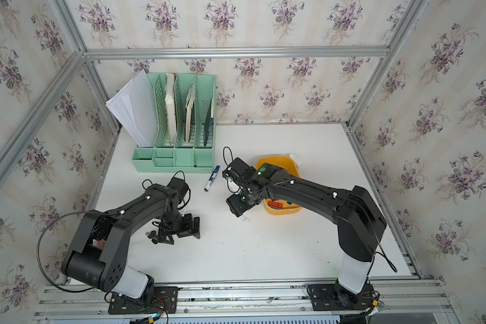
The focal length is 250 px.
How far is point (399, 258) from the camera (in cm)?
83.8
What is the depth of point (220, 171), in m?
1.053
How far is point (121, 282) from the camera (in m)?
0.526
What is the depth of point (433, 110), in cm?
81.2
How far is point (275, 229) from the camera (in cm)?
89.9
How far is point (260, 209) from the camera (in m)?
0.941
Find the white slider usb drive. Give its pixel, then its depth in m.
(223, 244), 0.859 m
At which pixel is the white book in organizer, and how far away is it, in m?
(170, 97), 0.945 m
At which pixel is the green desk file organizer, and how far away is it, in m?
(184, 142), 1.150 m
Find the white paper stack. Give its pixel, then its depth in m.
(135, 105), 0.971 m
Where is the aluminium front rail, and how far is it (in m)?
(418, 296), 0.769 m
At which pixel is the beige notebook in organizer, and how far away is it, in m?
(190, 98), 1.030 m
